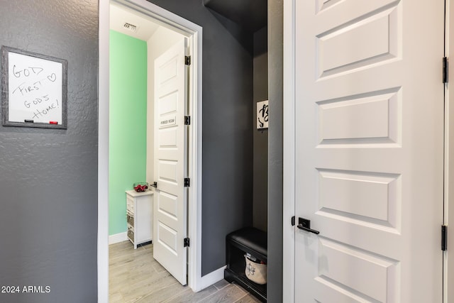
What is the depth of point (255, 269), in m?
1.882
